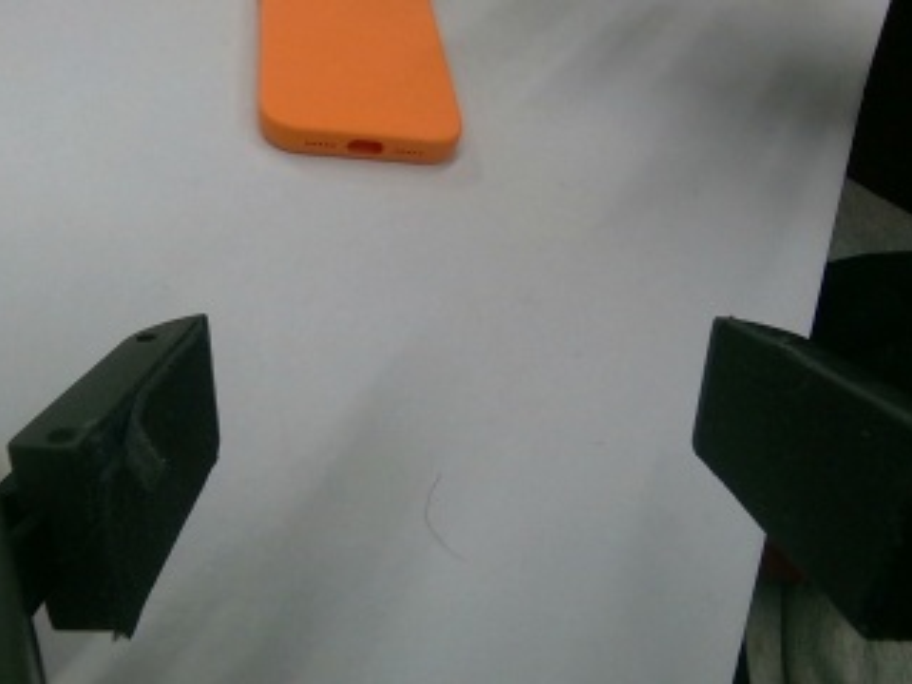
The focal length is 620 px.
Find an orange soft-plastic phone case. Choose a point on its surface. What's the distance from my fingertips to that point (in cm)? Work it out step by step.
Where the fingertips would meet: pixel (446, 383), depth ≈ 11.4 cm
Orange soft-plastic phone case: pixel (357, 98), depth ≈ 22.9 cm
Ahead = object depth − fingertip depth = 22.9 − 11.4 = 11.5 cm
Right of the fingertips ≈ -2.3 cm
Down from the fingertips ≈ -9.8 cm
Straight-line distance = √(ahead² + right² + down²) = √(11.5² + (-2.3)² + (-9.8)²) = 15.3 cm
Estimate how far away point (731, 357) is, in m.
0.080
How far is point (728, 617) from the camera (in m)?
0.159
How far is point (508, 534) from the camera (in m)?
0.160
